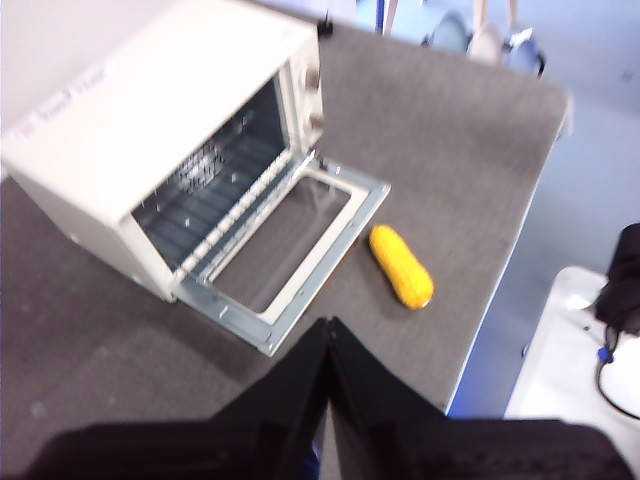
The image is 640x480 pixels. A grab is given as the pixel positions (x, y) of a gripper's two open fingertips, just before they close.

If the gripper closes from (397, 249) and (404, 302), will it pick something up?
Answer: No

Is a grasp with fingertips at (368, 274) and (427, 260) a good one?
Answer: Yes

